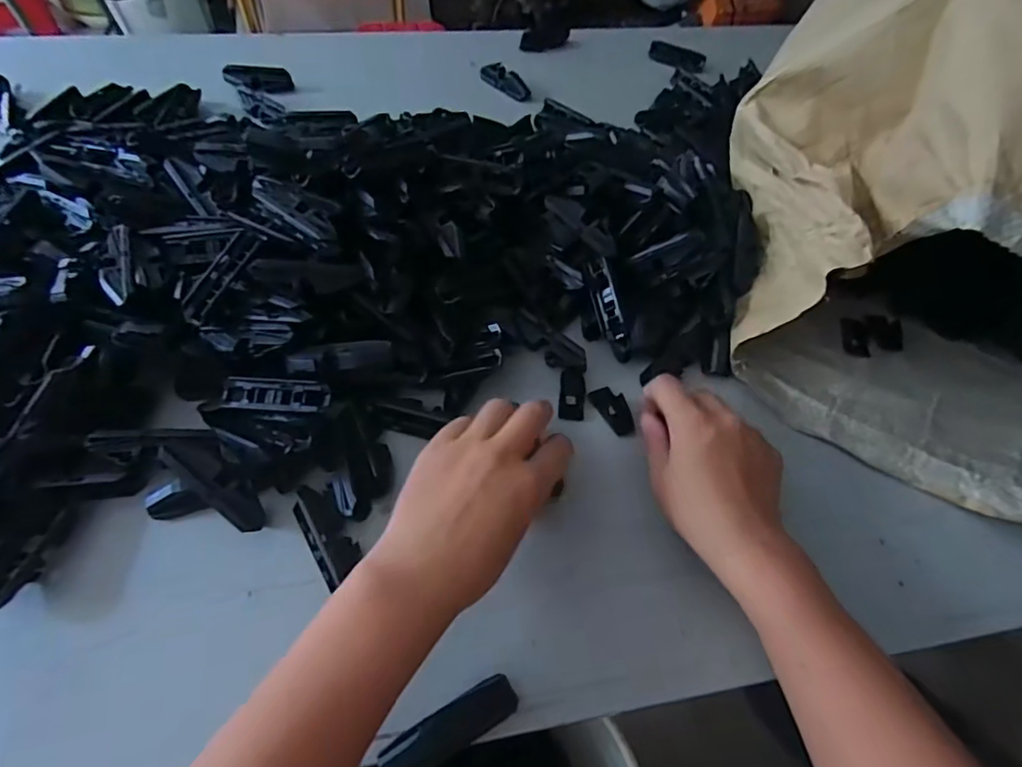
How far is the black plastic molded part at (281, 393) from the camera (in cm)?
36.0
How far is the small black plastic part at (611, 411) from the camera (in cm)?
40.7
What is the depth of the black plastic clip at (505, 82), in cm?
65.2
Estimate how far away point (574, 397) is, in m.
0.411
